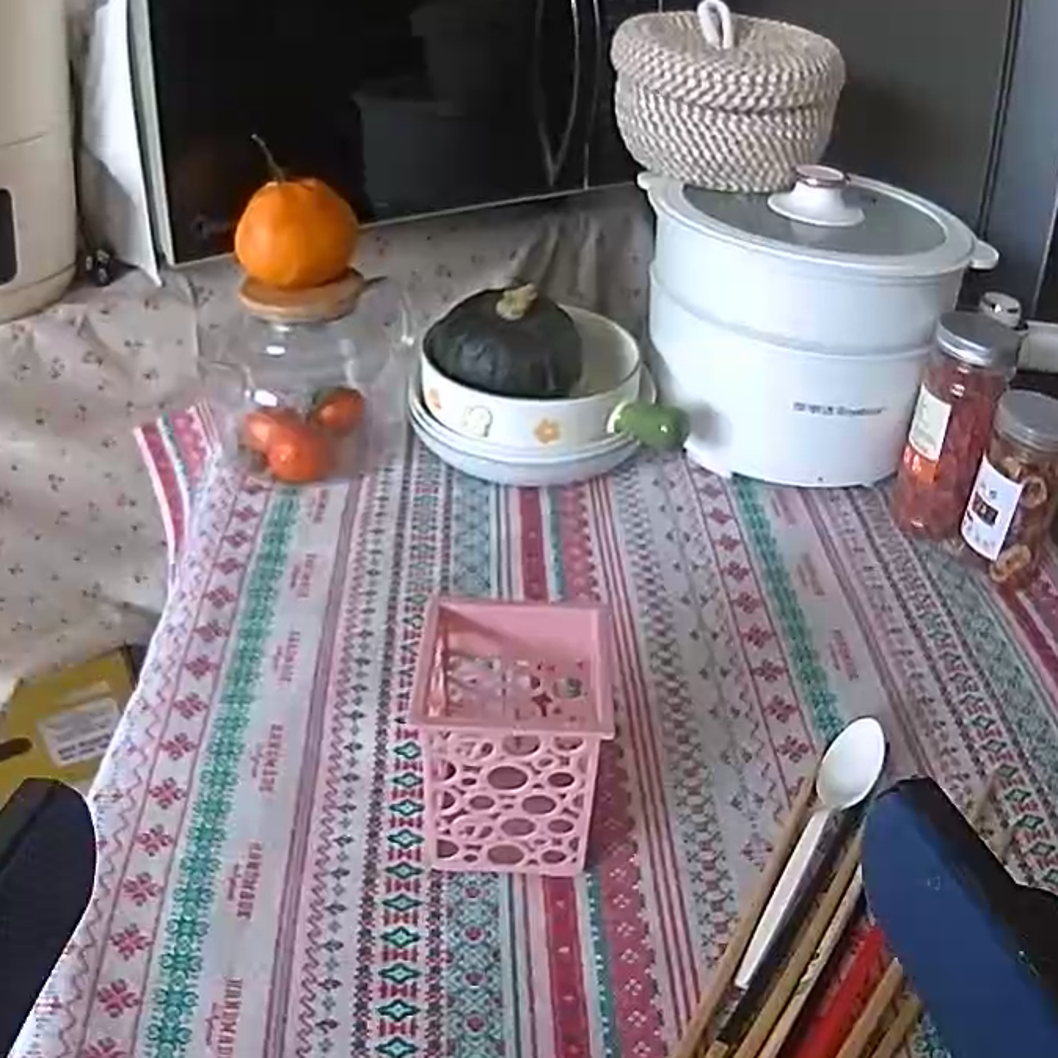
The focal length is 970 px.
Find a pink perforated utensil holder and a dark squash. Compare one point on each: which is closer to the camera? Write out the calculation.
Pink perforated utensil holder: at (509, 785), depth ≈ 38.0 cm
Dark squash: at (517, 346), depth ≈ 62.8 cm
Compare the depths: 38.0 < 62.8
Closer: pink perforated utensil holder
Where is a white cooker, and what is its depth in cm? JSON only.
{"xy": [796, 310], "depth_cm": 57.4}
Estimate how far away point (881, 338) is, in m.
0.58
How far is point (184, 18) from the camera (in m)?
0.58
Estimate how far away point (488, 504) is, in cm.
64.4
